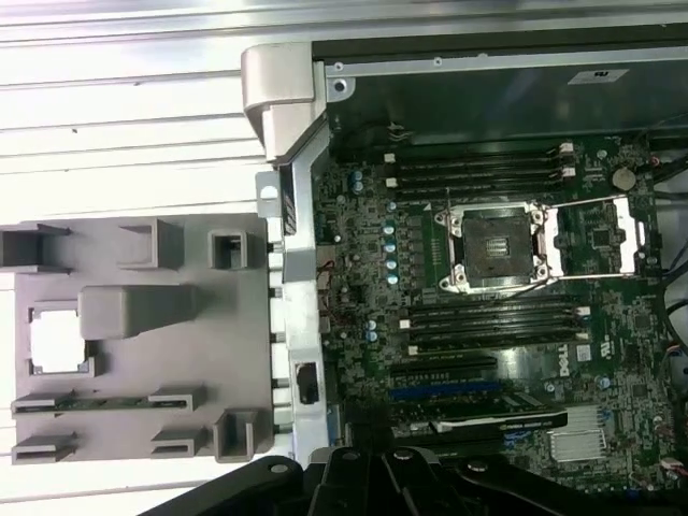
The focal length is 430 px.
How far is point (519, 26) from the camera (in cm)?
39.1
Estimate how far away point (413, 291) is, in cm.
35.9
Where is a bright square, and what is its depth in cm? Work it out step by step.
Location: (54, 339)
Opposite edges: (57, 310), (57, 372)
Apparent size = 372 - 310 = 62 px
Real size ≈ 5.2 cm
Depth = focal length · real size / apparent size = 430 · 5.2 / 62 = 36.1 cm
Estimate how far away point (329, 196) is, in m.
0.362
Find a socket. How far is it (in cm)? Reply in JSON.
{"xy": [489, 246], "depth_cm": 35.8}
